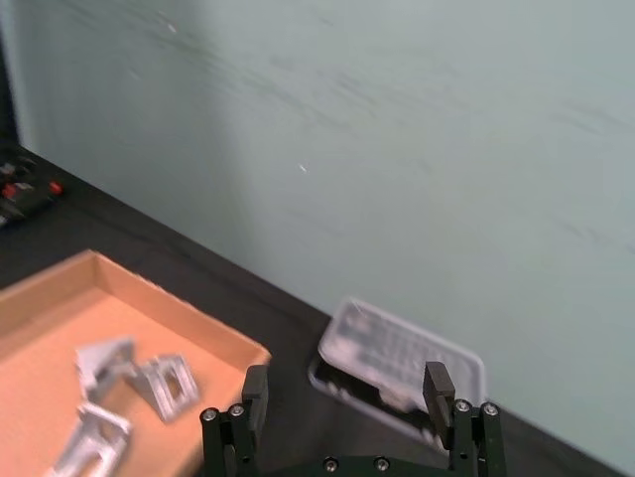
> Could you estimate how far the surface at (539, 141) is from the camera? Roughly is fine.
534 millimetres.
> which is nearer, the surface at (390, 54) or the surface at (147, 36)
The surface at (390, 54).
> As seen in the photo, which lies farther from the camera: the surface at (582, 123) or the surface at (143, 336)?
The surface at (582, 123).
> Please tell me the depth of the surface at (547, 315) as seen from the camera. Roughly is fine.
621 millimetres.
> How far is the surface at (547, 315) from the surface at (539, 141)? Roughly is fine.
278 millimetres.
